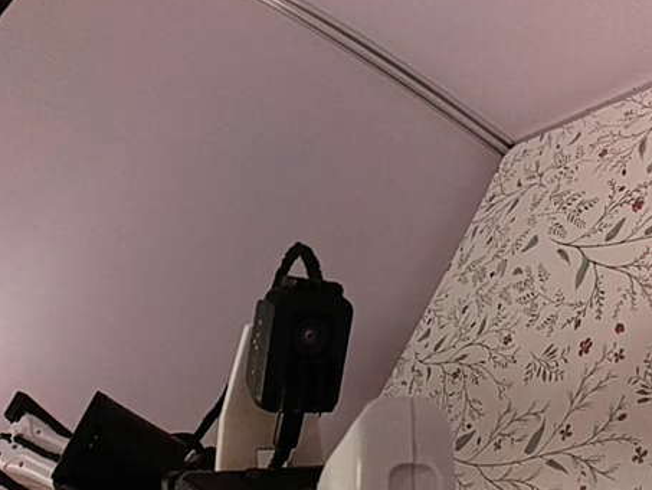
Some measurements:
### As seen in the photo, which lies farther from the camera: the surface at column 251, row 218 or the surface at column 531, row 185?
the surface at column 251, row 218

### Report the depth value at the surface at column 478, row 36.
642 millimeters

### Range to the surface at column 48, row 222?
715 millimeters

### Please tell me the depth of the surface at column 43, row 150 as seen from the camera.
719 millimeters

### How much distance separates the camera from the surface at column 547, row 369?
412 millimeters

